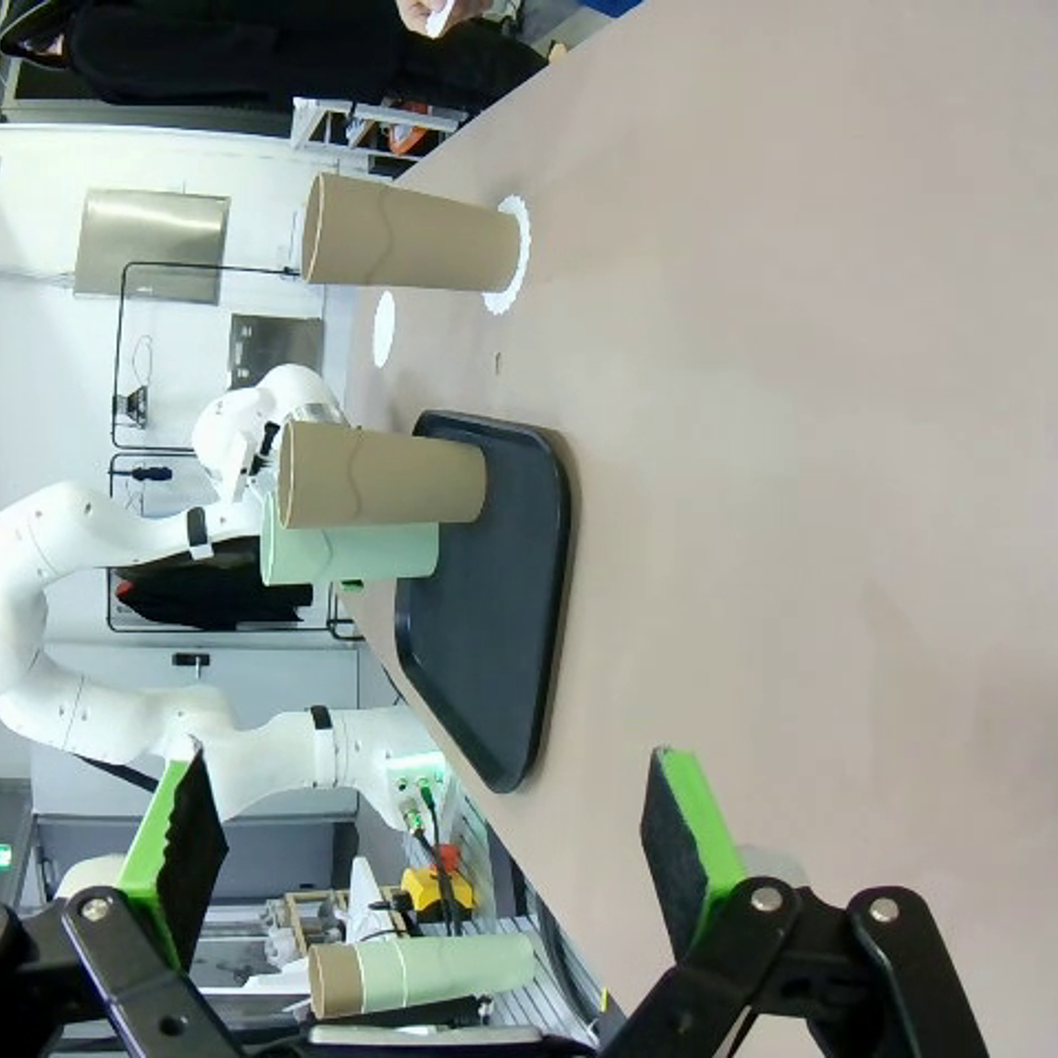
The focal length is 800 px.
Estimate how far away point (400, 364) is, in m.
0.89
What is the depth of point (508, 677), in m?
0.57
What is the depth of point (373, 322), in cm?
101.5
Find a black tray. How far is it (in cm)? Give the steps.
Pixel: (477, 627)
Edges: (462, 748), (499, 421)
Apparent size = sqrt((499 - 462)^2 + (748 - 421)^2) = 329 px
True size ≈ 26.3 cm
Depth = focal length * true size / apparent size = 800 * 26.3 / 329 = 64.0 cm
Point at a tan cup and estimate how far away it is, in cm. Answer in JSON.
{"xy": [369, 232], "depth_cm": 53.3}
